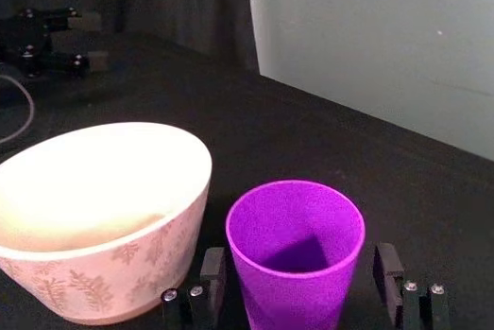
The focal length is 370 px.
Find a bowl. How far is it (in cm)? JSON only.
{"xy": [95, 214], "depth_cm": 27.5}
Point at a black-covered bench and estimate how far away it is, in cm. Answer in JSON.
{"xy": [416, 177], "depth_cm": 34.4}
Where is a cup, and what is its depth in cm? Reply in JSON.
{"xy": [295, 252], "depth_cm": 22.2}
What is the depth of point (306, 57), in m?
0.900
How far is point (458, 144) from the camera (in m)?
0.689
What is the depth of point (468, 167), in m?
0.351
